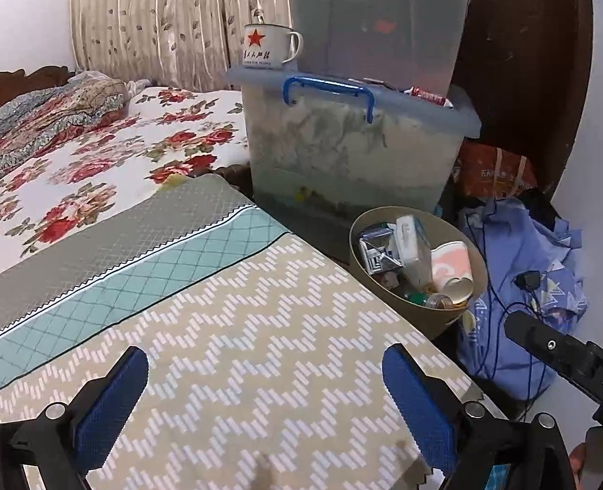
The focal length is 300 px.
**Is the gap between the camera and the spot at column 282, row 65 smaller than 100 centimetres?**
Yes.

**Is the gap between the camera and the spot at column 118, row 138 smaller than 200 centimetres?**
Yes.

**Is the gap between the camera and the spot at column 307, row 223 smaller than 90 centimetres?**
Yes.

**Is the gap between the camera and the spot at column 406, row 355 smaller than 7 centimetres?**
No.

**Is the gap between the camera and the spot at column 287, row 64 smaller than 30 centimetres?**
No.

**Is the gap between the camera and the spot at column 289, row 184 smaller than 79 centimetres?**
Yes.

